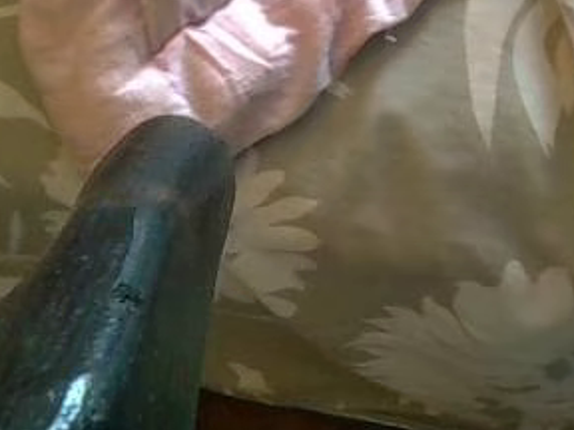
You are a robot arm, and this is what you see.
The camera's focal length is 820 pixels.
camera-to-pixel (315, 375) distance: 16.2 inches
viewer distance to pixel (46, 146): 11.7 inches
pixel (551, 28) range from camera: 11.2 inches
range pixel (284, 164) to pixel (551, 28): 4.3 inches
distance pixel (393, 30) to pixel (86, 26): 4.2 inches
